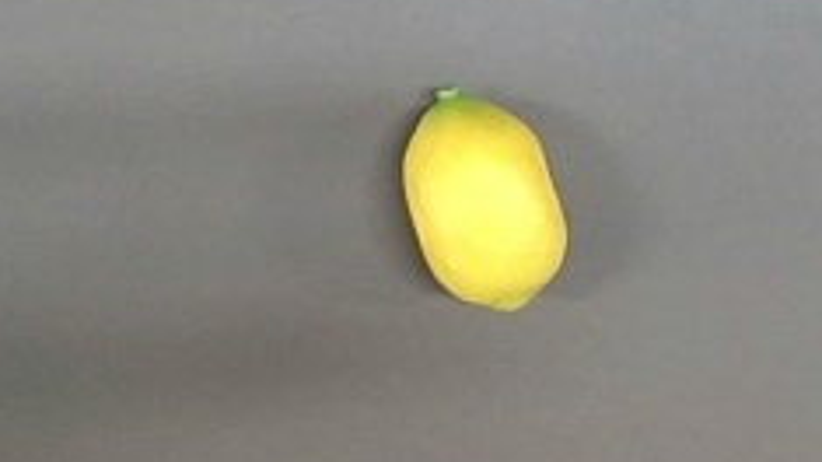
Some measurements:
Hey, how wide's the lemon at x=477, y=176?
5.7 centimetres
What does the lemon at x=477, y=176 measure lengthwise?
Looks like 9.3 centimetres.
Find the depth of the lemon at x=477, y=176.
Around 52.8 centimetres.
